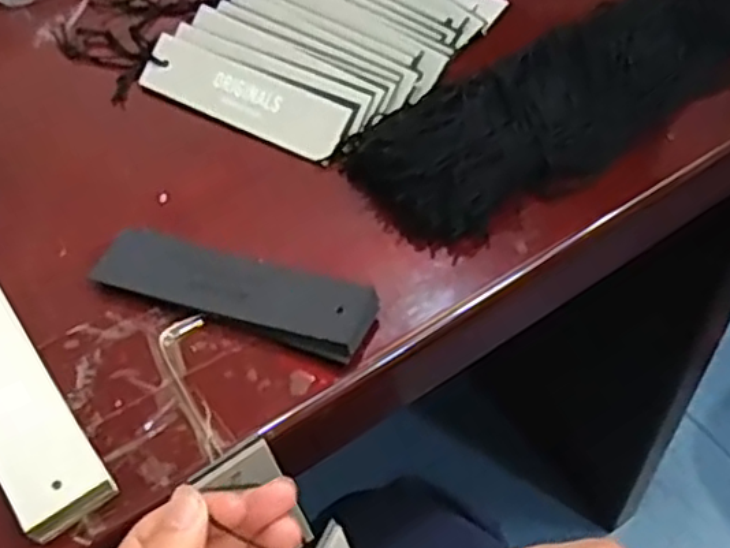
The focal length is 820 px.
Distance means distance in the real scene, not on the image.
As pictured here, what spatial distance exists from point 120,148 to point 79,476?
0.625 feet

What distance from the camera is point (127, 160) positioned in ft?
1.437

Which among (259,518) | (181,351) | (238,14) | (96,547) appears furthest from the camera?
(238,14)

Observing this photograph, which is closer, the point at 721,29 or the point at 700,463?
the point at 721,29

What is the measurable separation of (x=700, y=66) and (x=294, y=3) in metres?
0.234

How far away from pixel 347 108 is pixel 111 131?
0.420ft

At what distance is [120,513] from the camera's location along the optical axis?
31.9cm

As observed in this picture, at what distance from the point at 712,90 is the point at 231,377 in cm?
30.4

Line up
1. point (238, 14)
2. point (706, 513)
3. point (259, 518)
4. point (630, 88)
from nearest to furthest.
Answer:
point (259, 518) → point (630, 88) → point (238, 14) → point (706, 513)

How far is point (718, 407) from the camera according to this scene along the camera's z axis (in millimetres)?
1110

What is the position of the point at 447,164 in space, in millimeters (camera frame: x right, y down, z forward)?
(39, -51, 385)

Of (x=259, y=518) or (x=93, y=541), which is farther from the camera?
(x=93, y=541)

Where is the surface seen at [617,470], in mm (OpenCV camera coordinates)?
(317, 247, 1006)

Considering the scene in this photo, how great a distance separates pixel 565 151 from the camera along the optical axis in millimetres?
408

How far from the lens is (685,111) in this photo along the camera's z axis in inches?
17.16

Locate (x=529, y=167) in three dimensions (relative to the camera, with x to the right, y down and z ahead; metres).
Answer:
(0.080, -0.052, 0.394)

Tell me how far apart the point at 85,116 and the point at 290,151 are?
0.387 ft

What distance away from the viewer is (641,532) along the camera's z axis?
1.016 m

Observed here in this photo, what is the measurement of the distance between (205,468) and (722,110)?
32.8 centimetres

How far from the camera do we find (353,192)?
16.73 inches

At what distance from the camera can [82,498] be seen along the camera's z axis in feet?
1.024

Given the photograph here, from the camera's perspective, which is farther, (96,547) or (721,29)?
(721,29)

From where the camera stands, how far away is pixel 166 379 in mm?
355
